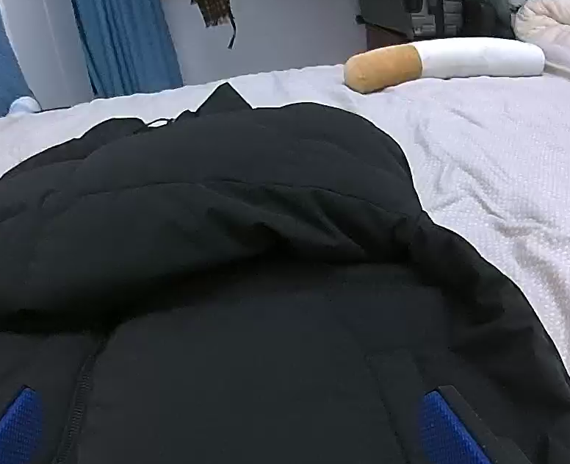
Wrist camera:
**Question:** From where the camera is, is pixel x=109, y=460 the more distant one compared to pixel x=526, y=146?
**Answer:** Nope.

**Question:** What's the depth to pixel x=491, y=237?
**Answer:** 39.2 cm.

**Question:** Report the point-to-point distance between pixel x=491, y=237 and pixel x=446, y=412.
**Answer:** 33.4 cm.

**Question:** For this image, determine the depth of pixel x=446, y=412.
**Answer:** 9.8 cm.

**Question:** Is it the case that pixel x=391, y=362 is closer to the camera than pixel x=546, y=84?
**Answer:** Yep.

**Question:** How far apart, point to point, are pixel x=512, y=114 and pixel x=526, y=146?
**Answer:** 11.7 cm.

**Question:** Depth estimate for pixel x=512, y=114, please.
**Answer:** 62.6 cm.

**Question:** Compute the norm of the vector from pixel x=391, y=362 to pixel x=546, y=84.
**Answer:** 76.0 cm.

